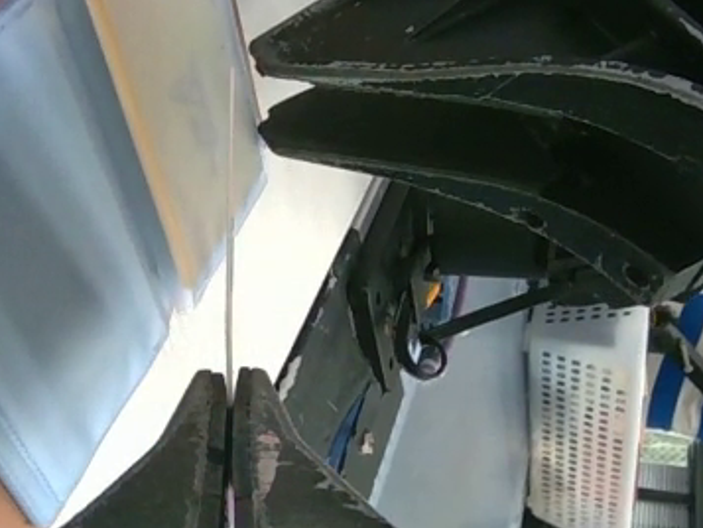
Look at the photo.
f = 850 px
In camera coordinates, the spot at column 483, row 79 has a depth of 21.2 centimeters.
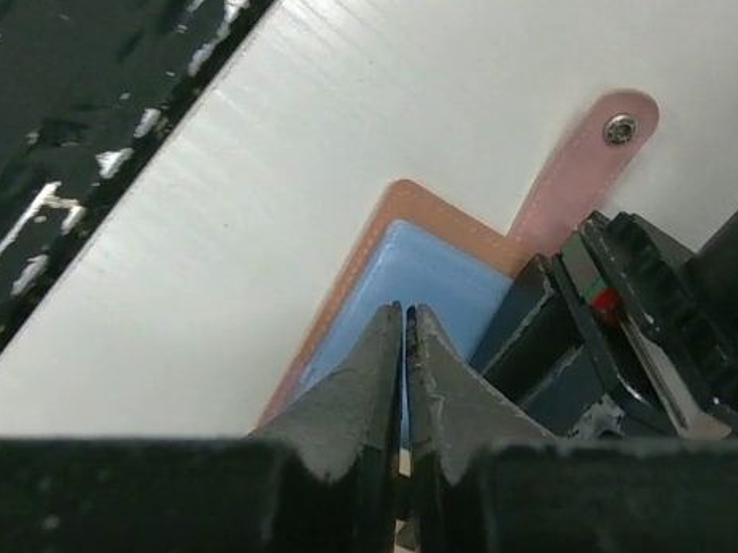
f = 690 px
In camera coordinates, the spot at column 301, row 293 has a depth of 19.1 centimeters.
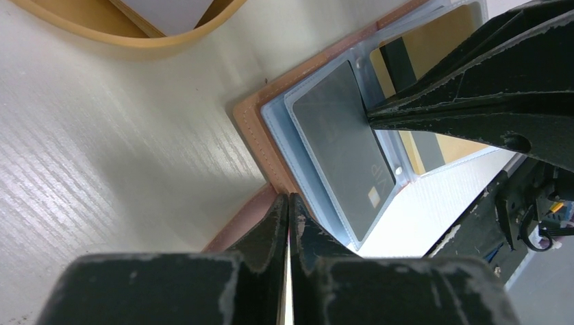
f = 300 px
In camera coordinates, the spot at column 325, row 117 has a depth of 14.5 centimeters.
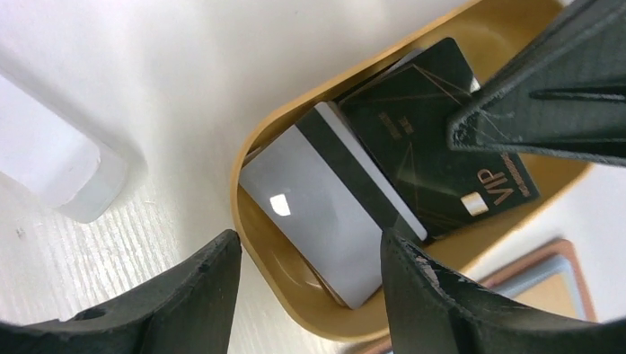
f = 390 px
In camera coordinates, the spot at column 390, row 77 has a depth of 17.7 centimeters.
